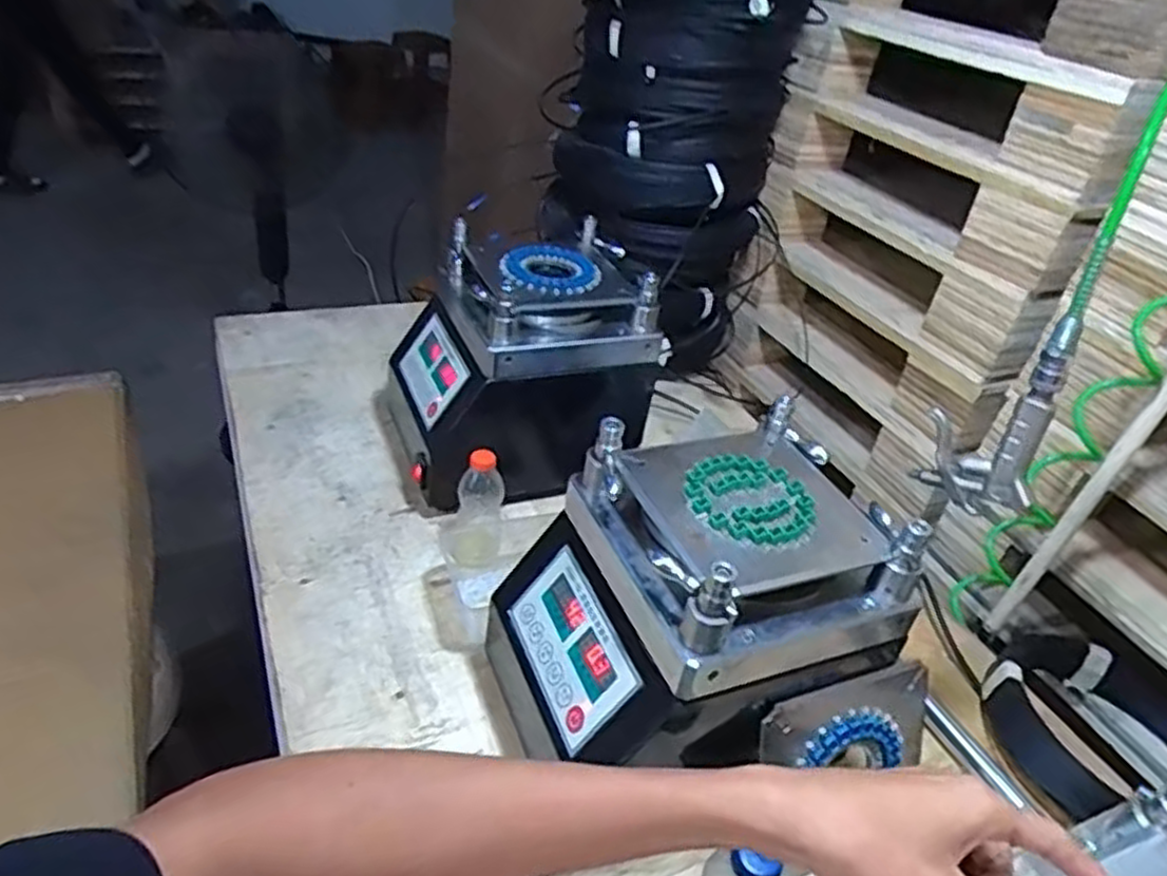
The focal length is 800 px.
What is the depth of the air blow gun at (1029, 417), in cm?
61.9
